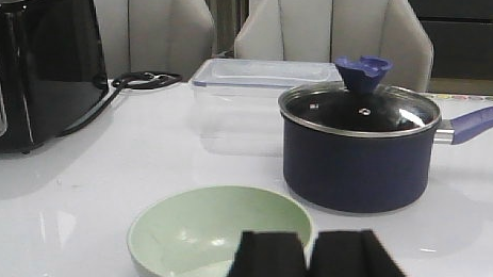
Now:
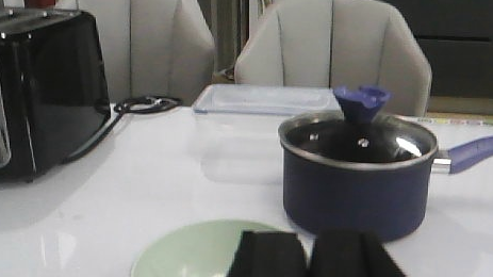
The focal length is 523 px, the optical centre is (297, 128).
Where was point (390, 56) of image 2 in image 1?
[391, 34]
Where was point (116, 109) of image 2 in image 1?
[114, 84]
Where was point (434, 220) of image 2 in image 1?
[436, 189]
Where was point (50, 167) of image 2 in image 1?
[47, 139]
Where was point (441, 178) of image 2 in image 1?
[443, 148]
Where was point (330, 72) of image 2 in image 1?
[331, 49]
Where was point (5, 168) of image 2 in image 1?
[1, 139]
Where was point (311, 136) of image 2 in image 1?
[311, 106]
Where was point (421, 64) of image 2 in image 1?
[422, 41]
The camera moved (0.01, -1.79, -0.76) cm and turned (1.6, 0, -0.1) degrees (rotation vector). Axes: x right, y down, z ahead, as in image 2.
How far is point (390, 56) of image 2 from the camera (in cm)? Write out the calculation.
In image 1: (391, 34)
Lens distortion: small
With the camera's turn undone = (391, 34) rotated by (-1.6, 0, 0.1) degrees = (391, 49)
Disparity in y = 49 - 56 = -7 px, too small to triangulate
Depth ≈ 137.1 cm
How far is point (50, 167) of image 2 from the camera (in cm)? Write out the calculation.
In image 1: (47, 139)
Lens distortion: small
With the camera's turn undone = (47, 139) rotated by (-1.6, 0, 0.1) degrees = (47, 153)
Disparity in y = 153 - 167 = -14 px
Pixels from centre = 153 - 128 = 25 px
Depth = (focal length · move down - pixels from centre · move ahead) / disparity = (523 · (-1.79) - 25 · (-0.76)) / (-14) = (-936.17 - (-19)) / (-14) = -917.17 / (-14) = 65.5 cm
